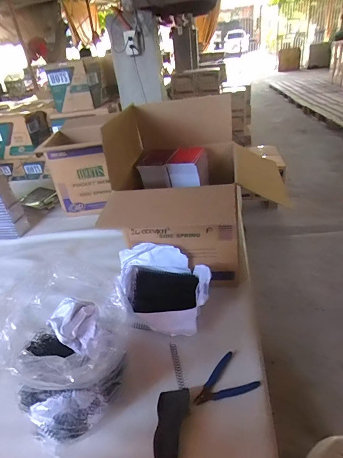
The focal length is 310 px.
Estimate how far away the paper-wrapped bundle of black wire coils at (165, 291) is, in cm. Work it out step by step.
Opposite edges: (117, 288), (209, 288)
Actual span across the line of sight ≈ 21.5 cm
Span in pixels = 209 - 117 = 92 px
Depth = focal length * actual span / span in pixels = 310 * 21.5 / 92 = 72.4 cm
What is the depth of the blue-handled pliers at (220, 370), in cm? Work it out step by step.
Opposite edges: (193, 401), (260, 382)
Actual span across the line of sight ≈ 13.5 cm
Span in pixels = sqrt((260 - 193)^2 + (401 - 382)^2) = 70 px
Depth = focal length * actual span / span in pixels = 310 * 13.5 / 70 = 59.8 cm
